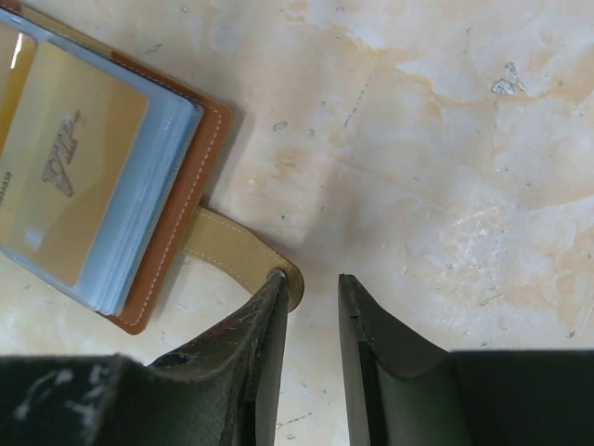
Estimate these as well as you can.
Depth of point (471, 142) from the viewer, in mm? 149 mm
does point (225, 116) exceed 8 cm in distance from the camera yep
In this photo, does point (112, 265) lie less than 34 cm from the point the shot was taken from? yep
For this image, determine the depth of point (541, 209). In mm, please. 147 mm
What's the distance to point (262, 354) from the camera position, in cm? 9.0 cm
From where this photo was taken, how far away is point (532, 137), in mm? 144 mm
